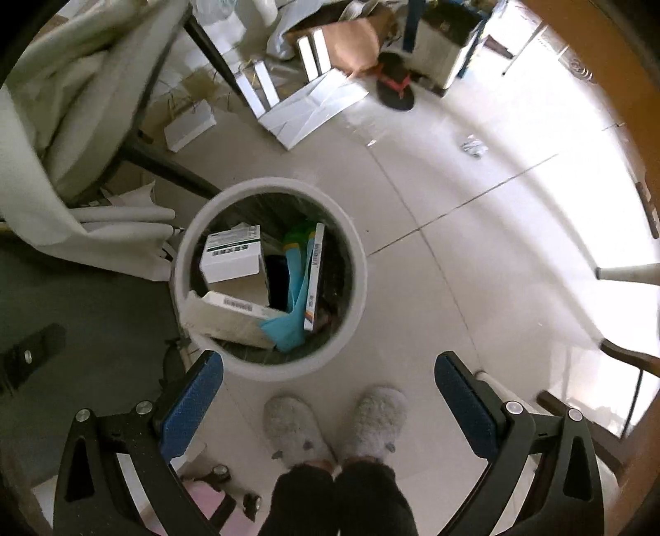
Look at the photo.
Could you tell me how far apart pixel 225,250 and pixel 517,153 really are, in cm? roughly 70.3cm
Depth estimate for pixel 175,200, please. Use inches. roughly 22.3in
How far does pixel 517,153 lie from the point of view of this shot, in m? roughly 0.465m
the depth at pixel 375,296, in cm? roughly 51.2cm
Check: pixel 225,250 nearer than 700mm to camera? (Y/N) Y
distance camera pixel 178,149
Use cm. roughly 58.5cm
